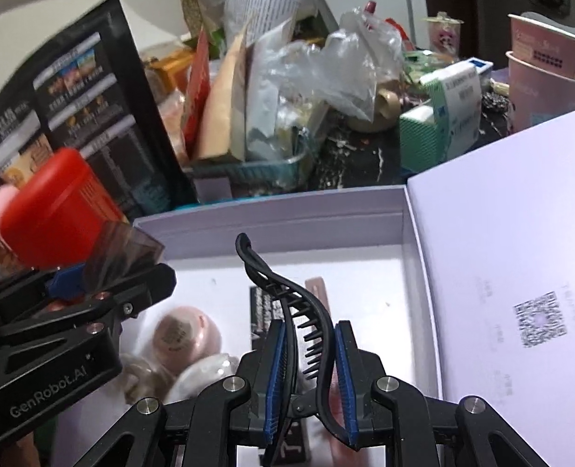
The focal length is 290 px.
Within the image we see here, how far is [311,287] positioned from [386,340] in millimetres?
61

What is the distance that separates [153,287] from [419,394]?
0.405 feet

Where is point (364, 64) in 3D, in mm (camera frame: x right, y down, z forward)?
(70, -165, 235)

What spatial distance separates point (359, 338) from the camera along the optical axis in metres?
0.167

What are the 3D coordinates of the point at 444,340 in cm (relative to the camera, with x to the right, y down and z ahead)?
(6.3, 4.3, 9.8)

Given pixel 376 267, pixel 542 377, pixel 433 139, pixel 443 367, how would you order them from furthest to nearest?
pixel 433 139
pixel 376 267
pixel 443 367
pixel 542 377

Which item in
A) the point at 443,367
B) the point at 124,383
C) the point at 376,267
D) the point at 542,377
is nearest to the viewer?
the point at 542,377

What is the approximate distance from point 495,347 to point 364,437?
0.063 metres

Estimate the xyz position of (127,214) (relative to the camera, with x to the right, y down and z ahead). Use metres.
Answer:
(-0.170, -0.022, 0.271)

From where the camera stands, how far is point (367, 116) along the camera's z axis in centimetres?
24.0

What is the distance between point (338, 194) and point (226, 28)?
39.2 cm

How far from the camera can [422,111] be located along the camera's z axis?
0.227m

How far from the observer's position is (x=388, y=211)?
186 mm

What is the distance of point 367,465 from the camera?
11.2 cm

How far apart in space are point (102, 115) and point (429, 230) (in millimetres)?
294

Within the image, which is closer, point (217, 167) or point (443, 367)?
point (443, 367)

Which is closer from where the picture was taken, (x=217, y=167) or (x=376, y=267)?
(x=376, y=267)

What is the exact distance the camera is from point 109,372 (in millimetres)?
74

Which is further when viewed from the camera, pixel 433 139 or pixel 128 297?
pixel 433 139

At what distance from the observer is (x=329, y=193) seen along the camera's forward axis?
185 millimetres

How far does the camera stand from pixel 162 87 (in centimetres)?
38.0

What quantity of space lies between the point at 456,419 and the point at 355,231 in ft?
0.514

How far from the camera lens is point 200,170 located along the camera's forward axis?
294mm
